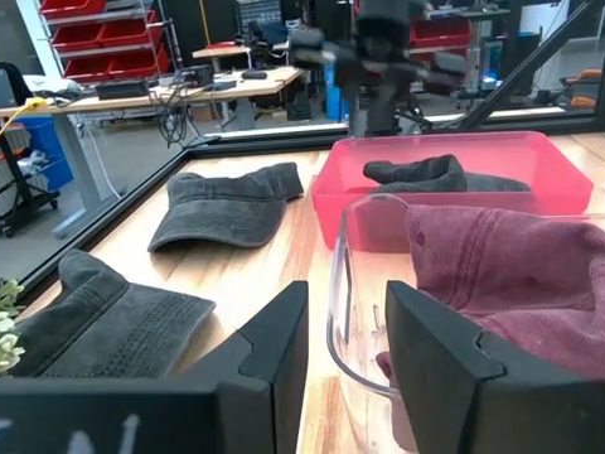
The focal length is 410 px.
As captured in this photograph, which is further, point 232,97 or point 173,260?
point 232,97

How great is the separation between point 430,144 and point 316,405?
36.8 cm

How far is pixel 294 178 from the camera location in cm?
56.7

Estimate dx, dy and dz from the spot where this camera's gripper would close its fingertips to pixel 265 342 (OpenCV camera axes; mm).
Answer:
(-19, 0, -39)

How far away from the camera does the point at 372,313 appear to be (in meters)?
0.34

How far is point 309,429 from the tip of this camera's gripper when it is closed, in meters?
0.18

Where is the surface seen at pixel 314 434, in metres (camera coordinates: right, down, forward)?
(0.007, 0.128, 0.250)

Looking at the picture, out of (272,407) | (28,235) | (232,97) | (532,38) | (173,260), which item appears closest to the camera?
(272,407)

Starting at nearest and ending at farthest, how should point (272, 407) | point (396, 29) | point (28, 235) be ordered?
point (272, 407) → point (396, 29) → point (28, 235)

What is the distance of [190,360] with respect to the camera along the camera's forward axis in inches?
12.42

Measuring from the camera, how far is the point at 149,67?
4569mm

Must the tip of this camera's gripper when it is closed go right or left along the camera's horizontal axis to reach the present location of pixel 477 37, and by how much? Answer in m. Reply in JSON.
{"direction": "right", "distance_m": 1.512}

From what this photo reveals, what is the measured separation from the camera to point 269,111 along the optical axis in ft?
10.37

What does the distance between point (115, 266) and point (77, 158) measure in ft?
8.58

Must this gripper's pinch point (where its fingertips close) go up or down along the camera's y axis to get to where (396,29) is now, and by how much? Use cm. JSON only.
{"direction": "up", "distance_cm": 21.7}

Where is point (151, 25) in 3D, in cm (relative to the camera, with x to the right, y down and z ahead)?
(-160.6, -214.8, 438.4)

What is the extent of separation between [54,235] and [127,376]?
2.77 meters

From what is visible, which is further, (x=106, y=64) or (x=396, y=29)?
(x=106, y=64)

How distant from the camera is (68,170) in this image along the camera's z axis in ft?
10.66

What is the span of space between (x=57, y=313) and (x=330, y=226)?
0.25 meters

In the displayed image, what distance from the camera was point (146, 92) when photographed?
2233mm

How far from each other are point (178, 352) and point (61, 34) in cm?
512.4

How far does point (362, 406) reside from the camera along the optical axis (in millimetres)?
262

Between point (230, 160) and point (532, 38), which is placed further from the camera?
point (532, 38)

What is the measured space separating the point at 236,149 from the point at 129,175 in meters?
2.54

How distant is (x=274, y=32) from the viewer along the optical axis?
11.497 ft

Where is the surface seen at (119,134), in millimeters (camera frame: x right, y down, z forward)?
(-1890, -956, 4246)
